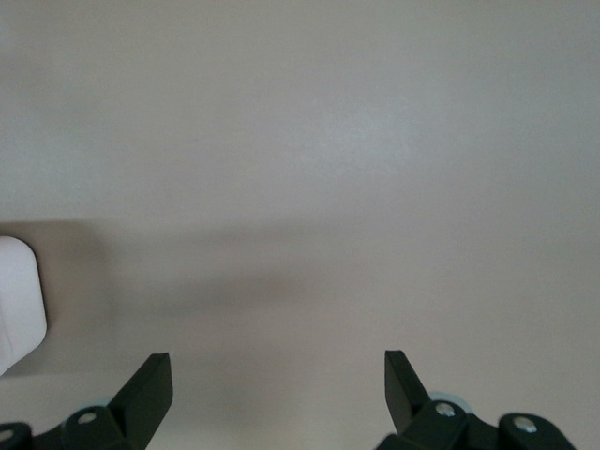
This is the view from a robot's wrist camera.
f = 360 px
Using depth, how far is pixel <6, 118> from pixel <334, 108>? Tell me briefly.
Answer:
The distance from pixel <6, 118> to pixel <334, 108> is 0.510 m.
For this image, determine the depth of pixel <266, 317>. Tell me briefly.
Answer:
In camera coordinates, pixel <266, 317> has a depth of 0.599 m.
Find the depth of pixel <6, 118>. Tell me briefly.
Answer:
Looking through the camera, pixel <6, 118> is about 0.561 m away.
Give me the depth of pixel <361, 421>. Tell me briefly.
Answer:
From where the picture was taken, pixel <361, 421> is about 0.622 m away.
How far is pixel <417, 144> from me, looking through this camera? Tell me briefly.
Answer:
Pixel <417, 144> has a depth from the camera of 0.556 m.
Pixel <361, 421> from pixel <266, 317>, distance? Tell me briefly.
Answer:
The vector from pixel <361, 421> to pixel <266, 317> has a length of 0.248 m.
